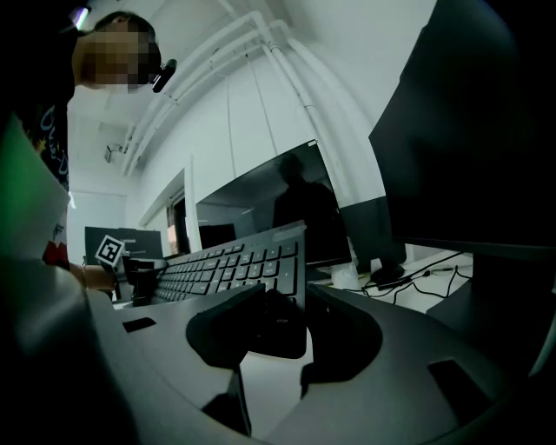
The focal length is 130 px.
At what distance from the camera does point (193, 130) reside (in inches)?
41.39

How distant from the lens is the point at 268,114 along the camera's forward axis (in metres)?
0.720

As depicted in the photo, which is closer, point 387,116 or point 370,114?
point 387,116

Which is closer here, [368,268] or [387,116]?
[387,116]

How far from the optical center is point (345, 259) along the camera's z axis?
1.034 feet

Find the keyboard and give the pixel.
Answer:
(227, 266)

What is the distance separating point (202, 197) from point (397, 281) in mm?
1172

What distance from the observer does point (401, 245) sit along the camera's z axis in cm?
33.8

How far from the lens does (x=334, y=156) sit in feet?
1.681

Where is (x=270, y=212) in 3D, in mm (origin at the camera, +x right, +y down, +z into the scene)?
(-37, -27, 409)

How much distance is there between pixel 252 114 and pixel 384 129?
880 mm

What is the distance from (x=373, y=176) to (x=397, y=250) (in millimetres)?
300

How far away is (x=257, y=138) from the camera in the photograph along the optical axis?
738mm

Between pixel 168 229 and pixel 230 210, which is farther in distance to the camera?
pixel 168 229

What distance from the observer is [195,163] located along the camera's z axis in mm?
975

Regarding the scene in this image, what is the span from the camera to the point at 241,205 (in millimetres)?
459

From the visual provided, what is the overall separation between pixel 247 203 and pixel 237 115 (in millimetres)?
869

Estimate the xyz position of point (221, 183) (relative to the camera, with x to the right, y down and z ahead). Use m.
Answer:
(-0.412, -0.255, 0.832)
